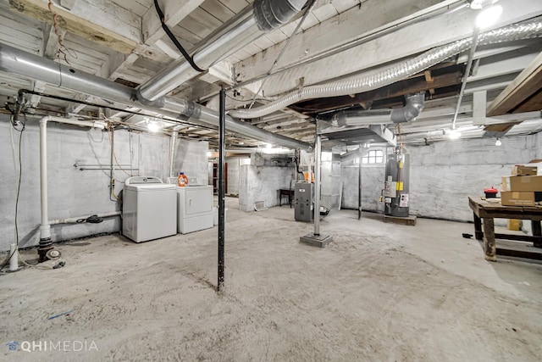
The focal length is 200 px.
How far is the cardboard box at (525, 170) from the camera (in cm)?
282.0
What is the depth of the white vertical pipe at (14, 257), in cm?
232.2
